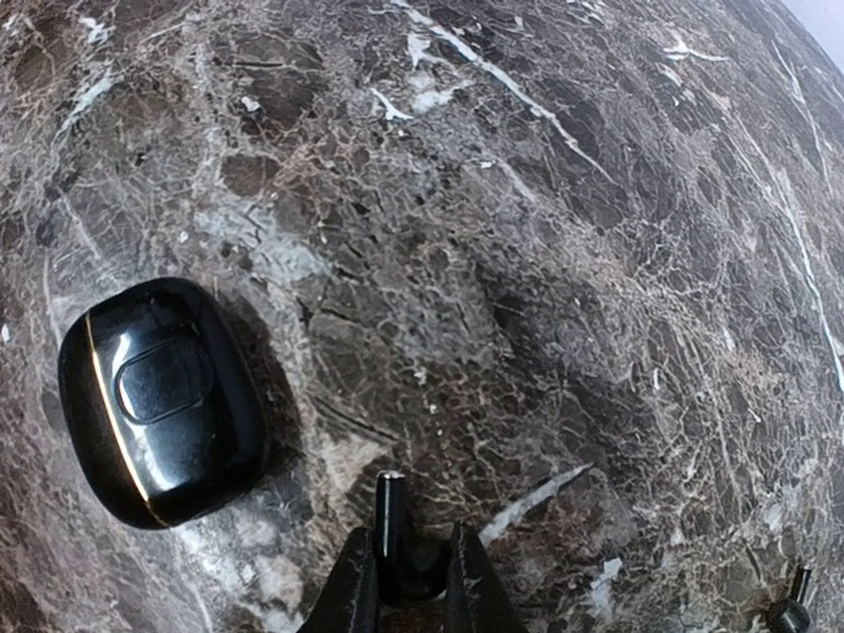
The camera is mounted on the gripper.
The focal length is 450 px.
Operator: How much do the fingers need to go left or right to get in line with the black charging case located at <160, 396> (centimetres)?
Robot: It's 4.9 cm left.
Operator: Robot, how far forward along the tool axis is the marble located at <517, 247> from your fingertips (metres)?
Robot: Around 0.062 m to go.
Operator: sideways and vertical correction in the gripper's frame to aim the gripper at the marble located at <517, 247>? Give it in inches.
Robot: Shift 1.2 in right and 2.0 in up.
